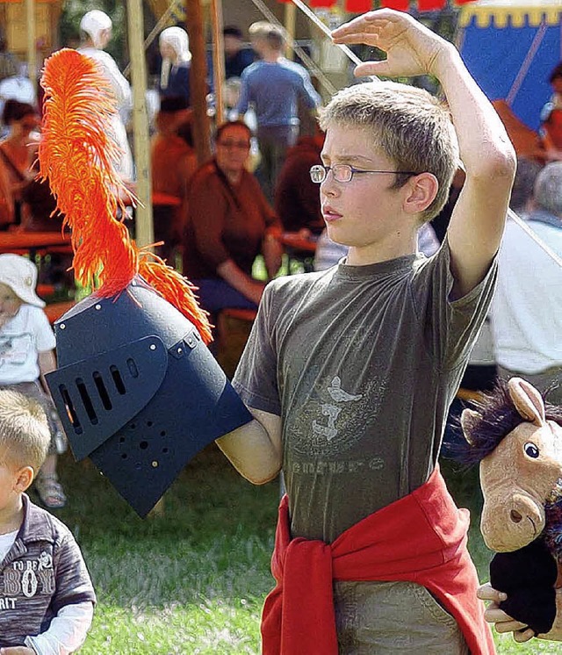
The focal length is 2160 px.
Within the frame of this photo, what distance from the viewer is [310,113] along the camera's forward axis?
15.3 metres

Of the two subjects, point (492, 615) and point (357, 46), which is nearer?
point (492, 615)

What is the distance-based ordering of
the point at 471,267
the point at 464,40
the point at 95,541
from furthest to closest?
the point at 464,40 > the point at 95,541 > the point at 471,267

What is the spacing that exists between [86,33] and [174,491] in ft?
23.7

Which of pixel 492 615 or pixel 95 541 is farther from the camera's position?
pixel 95 541

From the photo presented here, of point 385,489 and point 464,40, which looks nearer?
point 385,489

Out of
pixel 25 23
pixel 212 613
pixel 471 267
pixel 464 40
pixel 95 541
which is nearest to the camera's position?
pixel 471 267

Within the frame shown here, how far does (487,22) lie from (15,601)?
26.8 feet

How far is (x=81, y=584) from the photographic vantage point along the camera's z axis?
4.41 metres

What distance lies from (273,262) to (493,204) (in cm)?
868

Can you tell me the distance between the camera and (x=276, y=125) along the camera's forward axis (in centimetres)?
1563

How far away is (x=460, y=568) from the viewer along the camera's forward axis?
3.50m

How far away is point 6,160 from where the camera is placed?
1325 centimetres

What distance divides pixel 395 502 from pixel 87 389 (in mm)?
515

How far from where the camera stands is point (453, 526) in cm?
350

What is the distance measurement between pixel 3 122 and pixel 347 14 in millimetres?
2888

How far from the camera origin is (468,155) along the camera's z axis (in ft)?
9.65

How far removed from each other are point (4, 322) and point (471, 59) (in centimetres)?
432

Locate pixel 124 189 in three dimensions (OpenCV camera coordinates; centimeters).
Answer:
(-26, -23, 364)

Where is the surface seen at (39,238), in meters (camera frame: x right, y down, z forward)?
(-1.25, -0.46, 11.18)

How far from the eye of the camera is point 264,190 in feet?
52.3

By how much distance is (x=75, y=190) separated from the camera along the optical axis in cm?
355

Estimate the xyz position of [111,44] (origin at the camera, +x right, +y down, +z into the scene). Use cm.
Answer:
(-281, -472, 3593)
